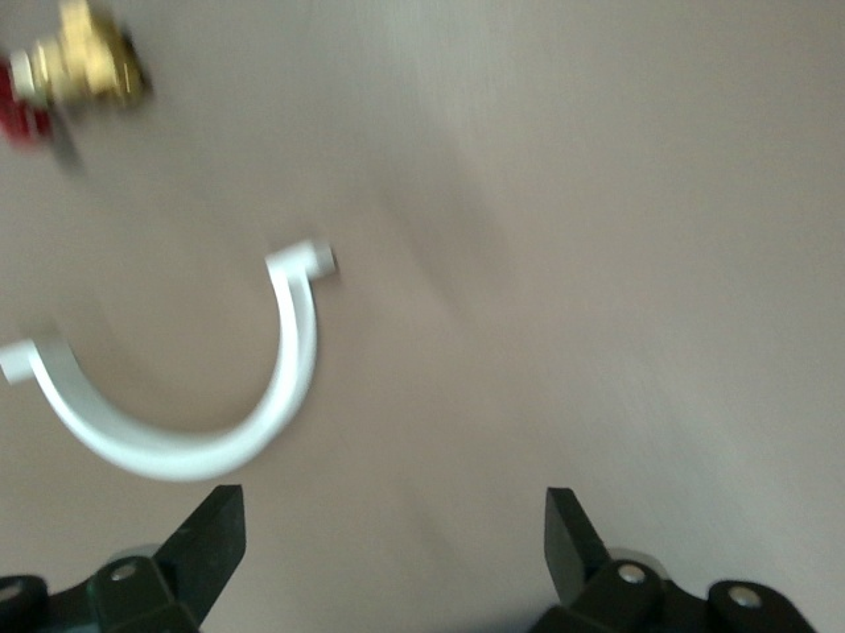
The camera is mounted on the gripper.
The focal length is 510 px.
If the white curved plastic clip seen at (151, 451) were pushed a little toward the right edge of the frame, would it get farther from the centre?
no
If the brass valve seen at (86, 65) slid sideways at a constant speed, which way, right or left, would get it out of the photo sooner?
left
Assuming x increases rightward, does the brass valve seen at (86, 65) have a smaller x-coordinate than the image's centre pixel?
yes
